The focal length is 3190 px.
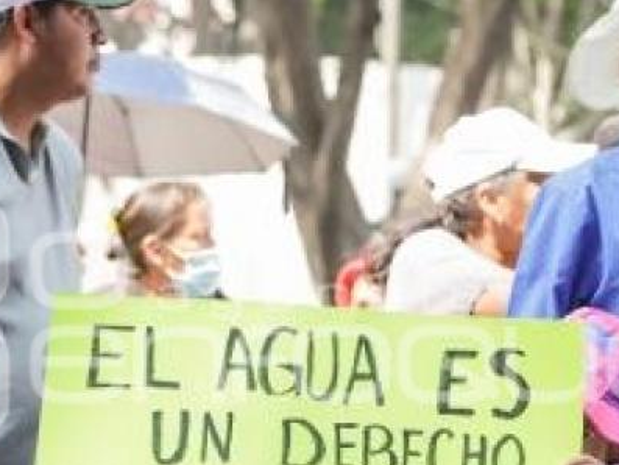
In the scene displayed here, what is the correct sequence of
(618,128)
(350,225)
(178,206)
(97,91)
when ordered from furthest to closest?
(350,225), (97,91), (178,206), (618,128)

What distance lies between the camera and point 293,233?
14.7 m

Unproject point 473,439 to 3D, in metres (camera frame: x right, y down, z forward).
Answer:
(0.25, 0.31, 4.85)

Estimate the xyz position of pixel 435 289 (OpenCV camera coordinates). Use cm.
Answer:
(26, 12, 646)

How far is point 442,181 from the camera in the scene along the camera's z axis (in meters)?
6.79

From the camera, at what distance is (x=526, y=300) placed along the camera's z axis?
5.45 meters

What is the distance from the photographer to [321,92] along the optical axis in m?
14.6

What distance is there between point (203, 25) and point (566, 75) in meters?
21.0

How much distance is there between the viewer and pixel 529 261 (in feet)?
17.9

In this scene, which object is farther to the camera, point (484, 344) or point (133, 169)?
point (133, 169)

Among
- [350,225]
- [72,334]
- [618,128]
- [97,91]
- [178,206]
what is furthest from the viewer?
[350,225]

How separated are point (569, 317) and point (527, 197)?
5.52 feet

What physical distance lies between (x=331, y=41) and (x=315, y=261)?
2406 centimetres

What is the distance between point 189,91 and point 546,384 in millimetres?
5916

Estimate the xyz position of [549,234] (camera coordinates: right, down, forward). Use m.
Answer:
(0.41, 0.00, 5.43)

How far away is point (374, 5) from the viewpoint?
49.9 ft

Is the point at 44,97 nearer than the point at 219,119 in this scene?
Yes

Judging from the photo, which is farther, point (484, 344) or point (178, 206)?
point (178, 206)

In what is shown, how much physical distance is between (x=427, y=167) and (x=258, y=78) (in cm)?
1509

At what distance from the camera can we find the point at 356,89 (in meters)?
14.7

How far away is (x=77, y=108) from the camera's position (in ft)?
30.7

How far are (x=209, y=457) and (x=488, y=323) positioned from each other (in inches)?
18.6

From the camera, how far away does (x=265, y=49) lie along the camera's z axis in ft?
48.4
